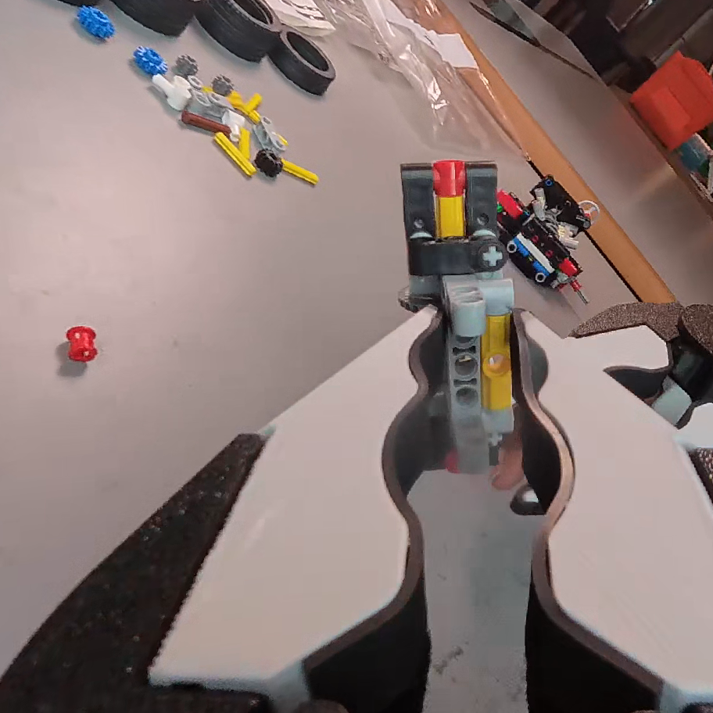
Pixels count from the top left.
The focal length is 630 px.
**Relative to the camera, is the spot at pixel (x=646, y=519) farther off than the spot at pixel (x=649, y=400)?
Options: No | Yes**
No

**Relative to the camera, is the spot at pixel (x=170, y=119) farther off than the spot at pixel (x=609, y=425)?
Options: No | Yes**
Yes

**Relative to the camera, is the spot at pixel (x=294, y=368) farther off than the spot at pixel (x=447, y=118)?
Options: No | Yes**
No

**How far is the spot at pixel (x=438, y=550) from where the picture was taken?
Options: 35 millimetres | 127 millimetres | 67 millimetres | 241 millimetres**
241 millimetres

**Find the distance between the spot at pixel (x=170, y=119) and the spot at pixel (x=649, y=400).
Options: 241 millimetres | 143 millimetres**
241 millimetres

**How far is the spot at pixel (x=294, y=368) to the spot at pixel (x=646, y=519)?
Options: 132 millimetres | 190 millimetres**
190 millimetres

